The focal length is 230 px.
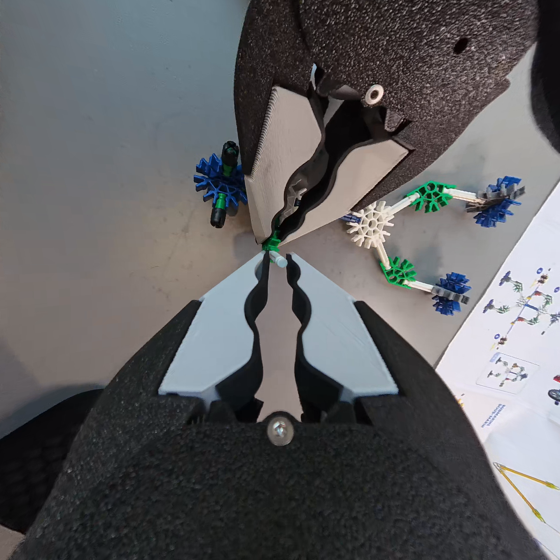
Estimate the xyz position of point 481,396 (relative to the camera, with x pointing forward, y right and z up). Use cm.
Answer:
(28.5, 24.5, -14.2)

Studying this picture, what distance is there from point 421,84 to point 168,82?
0.479 ft

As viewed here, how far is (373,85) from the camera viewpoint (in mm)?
79

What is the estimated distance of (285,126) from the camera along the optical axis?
0.095 metres

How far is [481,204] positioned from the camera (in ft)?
0.624

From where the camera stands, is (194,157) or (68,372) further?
(68,372)

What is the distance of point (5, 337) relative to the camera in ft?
0.600

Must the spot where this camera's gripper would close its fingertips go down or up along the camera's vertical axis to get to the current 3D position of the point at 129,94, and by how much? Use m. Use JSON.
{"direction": "up", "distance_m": 0.100}

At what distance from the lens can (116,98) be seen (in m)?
0.144

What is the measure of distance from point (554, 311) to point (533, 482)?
0.204 m

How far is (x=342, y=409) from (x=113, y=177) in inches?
7.52

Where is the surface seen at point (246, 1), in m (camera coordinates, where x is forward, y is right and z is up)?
(0.138, -0.020, 0.163)

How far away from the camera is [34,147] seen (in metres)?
0.147

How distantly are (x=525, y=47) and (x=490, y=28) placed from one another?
15mm

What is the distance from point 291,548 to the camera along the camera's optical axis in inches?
1.47

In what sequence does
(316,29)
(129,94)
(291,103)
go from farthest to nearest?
(129,94) → (291,103) → (316,29)

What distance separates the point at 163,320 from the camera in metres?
0.197

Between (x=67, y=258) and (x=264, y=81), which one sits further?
(x=67, y=258)

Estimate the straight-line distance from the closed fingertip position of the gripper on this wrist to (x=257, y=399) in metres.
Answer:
0.163

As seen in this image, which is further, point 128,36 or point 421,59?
point 128,36

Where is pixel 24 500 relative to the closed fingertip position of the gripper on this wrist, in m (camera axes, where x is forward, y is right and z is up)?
(0.061, -0.233, -0.216)

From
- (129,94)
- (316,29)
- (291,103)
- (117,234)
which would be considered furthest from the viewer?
(117,234)

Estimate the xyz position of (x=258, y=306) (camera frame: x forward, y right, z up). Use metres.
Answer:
(0.106, -0.010, -0.012)

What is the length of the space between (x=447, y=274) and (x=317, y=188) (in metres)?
0.164

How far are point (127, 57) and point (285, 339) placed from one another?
0.226 metres

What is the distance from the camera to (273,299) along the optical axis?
8.07 inches

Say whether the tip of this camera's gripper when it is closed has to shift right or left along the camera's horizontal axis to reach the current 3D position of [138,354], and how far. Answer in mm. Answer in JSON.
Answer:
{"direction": "left", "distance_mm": 45}
